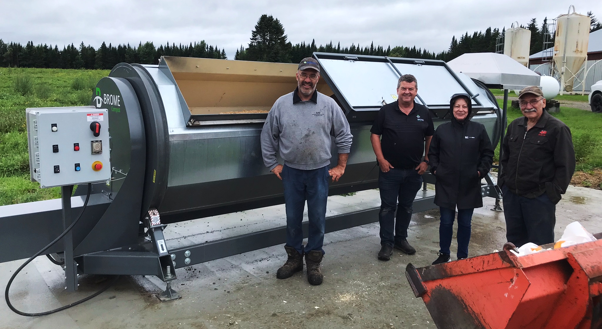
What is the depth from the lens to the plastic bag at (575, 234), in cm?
249.2
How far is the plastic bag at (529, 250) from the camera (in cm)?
249.0
